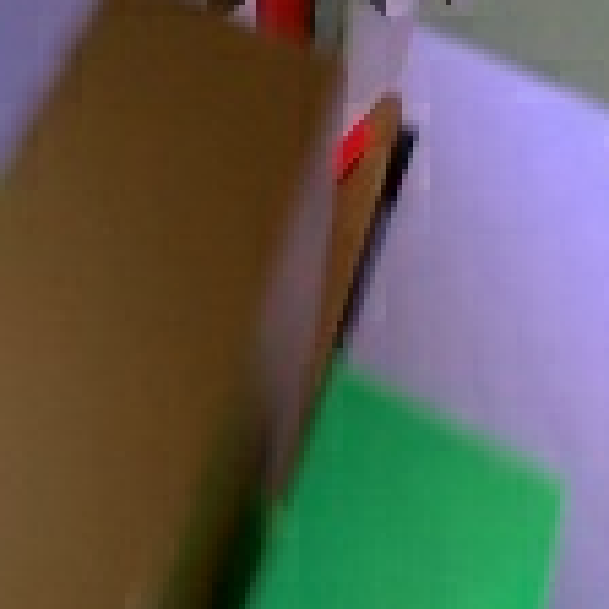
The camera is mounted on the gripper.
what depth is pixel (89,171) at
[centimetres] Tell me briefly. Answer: The distance from the camera to pixel (89,171) is 8.8 cm.
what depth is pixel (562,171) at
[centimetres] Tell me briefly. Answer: The distance from the camera to pixel (562,171) is 19.3 cm.
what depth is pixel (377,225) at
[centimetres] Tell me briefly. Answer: The distance from the camera to pixel (377,225) is 18.2 cm.
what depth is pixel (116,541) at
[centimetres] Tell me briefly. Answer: The distance from the camera to pixel (116,541) is 7.4 cm.
